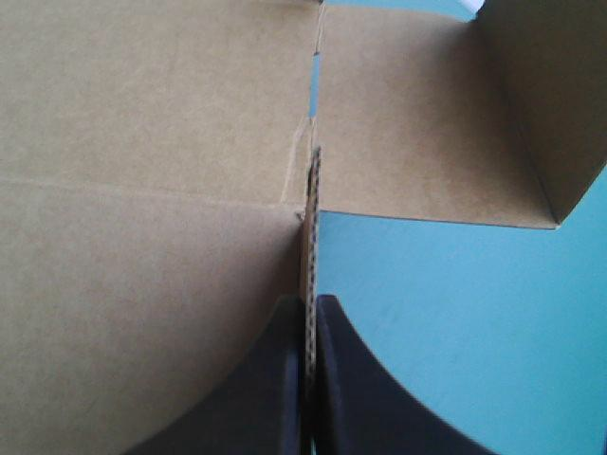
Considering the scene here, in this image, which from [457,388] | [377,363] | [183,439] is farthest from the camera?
[457,388]

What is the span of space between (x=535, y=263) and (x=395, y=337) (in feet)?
0.492

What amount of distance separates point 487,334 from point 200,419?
352 mm

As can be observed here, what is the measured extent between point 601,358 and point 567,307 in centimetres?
5.2

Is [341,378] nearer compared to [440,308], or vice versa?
[341,378]

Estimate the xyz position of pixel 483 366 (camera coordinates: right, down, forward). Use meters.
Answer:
(0.140, 0.124, 0.365)

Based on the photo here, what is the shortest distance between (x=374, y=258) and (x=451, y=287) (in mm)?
70

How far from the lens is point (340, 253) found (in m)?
0.346

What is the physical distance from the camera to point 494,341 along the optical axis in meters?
0.373

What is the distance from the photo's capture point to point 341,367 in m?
0.084

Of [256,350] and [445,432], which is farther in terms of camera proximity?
[256,350]

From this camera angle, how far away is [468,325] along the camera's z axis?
0.367 meters

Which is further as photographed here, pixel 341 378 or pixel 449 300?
pixel 449 300

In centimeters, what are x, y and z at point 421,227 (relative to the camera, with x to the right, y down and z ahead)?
(9.5, 1.8, 37.3)

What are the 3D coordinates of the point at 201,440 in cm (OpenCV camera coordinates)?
(-1.3, 3.0, 6.1)

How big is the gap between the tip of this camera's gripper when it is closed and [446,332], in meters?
0.269

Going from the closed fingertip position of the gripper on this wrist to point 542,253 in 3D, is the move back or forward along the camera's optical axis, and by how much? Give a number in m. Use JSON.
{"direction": "forward", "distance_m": 0.283}

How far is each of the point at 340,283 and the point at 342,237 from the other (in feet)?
0.113

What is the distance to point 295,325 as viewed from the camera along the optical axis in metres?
0.100

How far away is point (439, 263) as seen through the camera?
37.1cm

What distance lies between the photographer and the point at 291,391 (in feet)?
0.252

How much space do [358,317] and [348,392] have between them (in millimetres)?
269

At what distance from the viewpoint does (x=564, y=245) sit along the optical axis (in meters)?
0.415

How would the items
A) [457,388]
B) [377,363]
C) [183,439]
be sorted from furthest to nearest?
1. [457,388]
2. [377,363]
3. [183,439]

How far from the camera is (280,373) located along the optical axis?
0.268 feet

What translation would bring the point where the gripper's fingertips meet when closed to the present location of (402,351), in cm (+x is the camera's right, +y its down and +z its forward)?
(7.2, 7.4, 22.2)
